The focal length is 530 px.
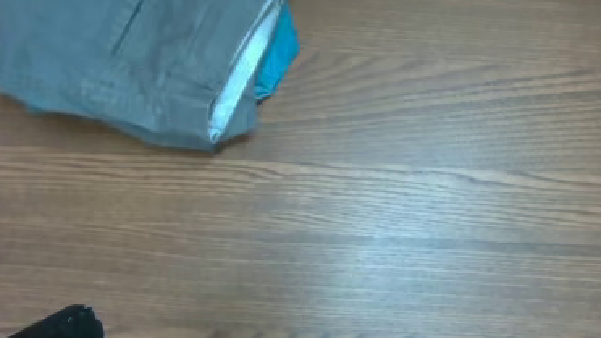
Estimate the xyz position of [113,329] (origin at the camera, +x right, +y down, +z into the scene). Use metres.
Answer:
(-0.168, 0.146, 0.502)

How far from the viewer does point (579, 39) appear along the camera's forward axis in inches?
21.91

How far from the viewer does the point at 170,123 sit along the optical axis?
46.5 cm

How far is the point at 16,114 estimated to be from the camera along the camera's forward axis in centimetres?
55.4

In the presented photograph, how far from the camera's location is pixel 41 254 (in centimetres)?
52.0

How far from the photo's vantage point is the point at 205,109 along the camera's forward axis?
459 mm

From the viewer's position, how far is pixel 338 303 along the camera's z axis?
50.0cm

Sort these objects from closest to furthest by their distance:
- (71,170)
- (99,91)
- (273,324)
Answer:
(99,91) < (273,324) < (71,170)

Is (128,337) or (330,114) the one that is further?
(330,114)

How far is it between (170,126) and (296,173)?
0.435 feet

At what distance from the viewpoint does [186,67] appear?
46.4cm

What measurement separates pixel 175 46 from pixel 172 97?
4.7 centimetres

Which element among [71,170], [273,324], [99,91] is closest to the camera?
[99,91]

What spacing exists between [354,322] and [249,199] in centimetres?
15.5

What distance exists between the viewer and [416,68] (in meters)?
0.554

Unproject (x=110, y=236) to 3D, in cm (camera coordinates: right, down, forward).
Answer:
(-17.9, 6.4, 52.2)

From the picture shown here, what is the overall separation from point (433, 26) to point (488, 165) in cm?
16.6

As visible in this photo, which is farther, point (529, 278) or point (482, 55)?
point (482, 55)

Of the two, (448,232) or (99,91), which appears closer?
(99,91)

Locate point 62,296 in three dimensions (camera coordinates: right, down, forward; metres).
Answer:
(-0.218, 0.117, 0.510)

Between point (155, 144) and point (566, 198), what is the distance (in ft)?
1.380

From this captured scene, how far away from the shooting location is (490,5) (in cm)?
56.9

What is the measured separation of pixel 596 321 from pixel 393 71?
0.322 meters
